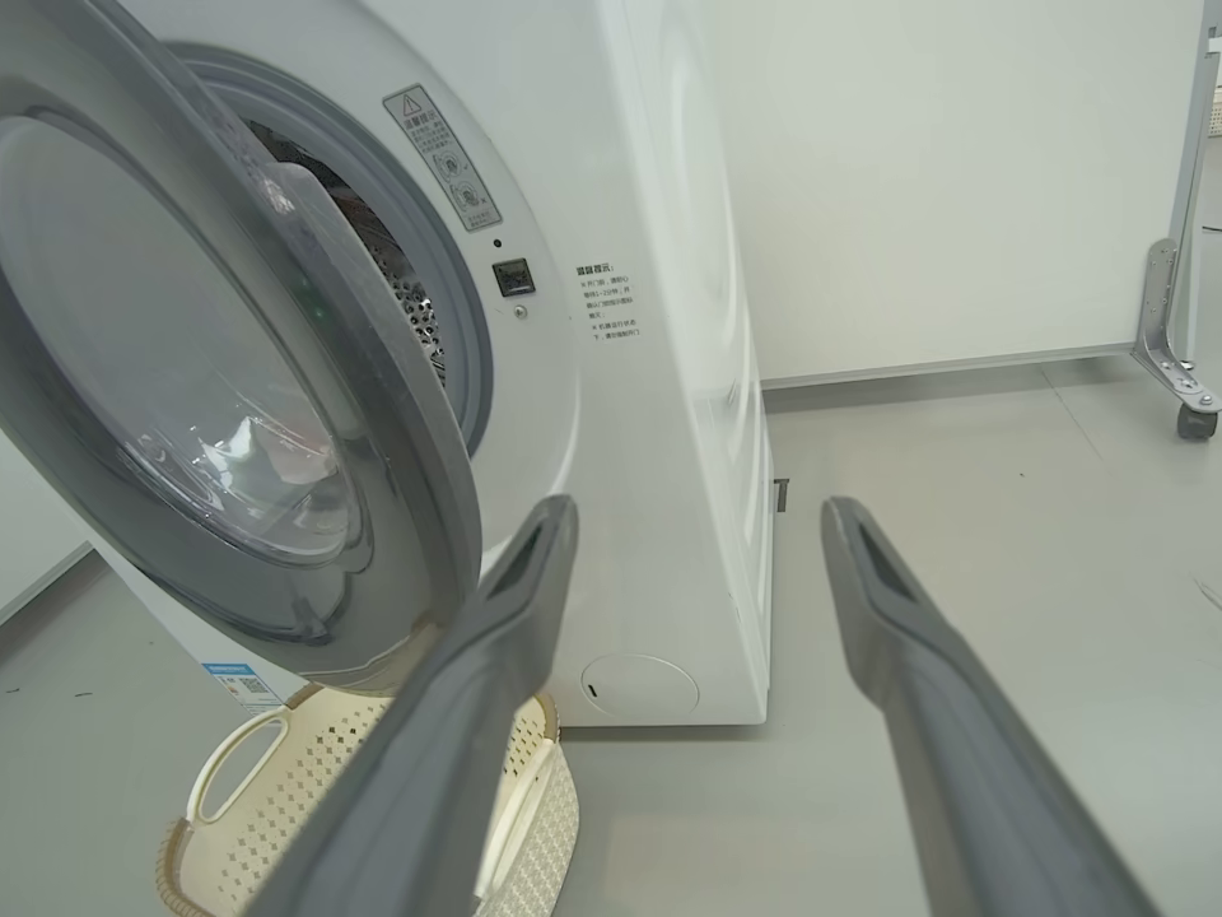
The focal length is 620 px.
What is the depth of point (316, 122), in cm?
34.0
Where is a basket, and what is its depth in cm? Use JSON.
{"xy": [224, 845], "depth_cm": 48.7}
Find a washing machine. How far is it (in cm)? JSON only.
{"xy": [303, 240], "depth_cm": 22.0}
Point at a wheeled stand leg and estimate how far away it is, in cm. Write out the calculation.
Location: (1152, 348)
Opposite edges: (1147, 272), (1195, 440)
Apparent size = √((1195 - 1147)² + (440 - 272)²) = 175 px
True size ≈ 24.3 cm
Distance = focal length · true size / apparent size = 620 · 24.3 / 175 = 86.1 cm
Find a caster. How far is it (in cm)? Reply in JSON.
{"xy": [1198, 424], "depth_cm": 79.2}
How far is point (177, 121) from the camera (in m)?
0.20
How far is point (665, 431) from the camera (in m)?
0.41
